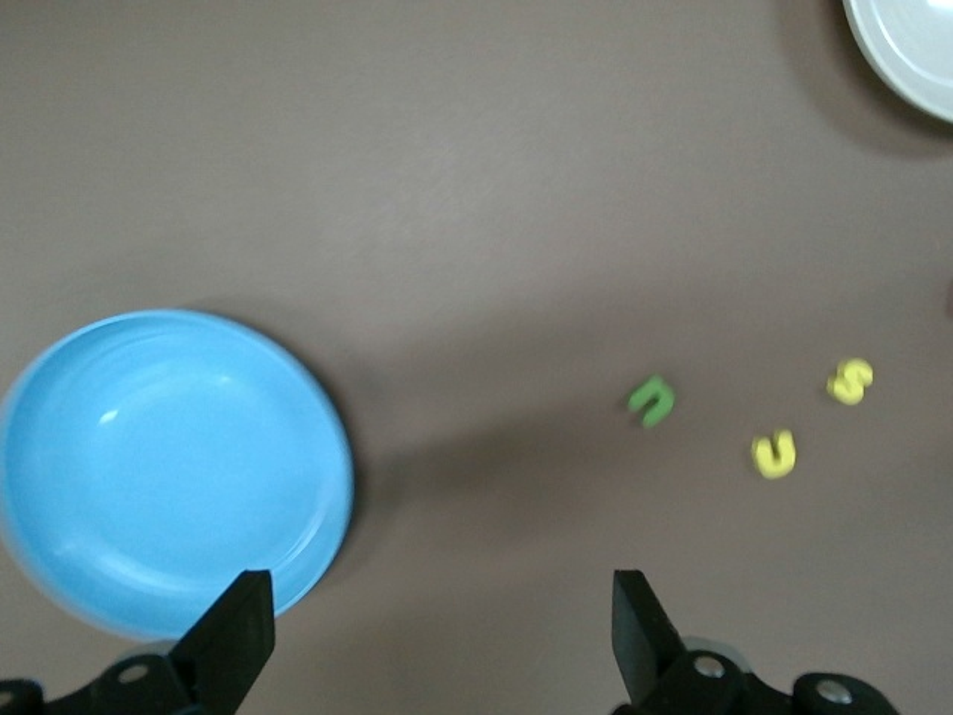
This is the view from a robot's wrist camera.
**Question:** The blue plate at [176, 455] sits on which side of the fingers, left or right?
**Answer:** left

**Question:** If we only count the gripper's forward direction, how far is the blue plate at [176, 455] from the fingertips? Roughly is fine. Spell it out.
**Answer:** eighteen centimetres

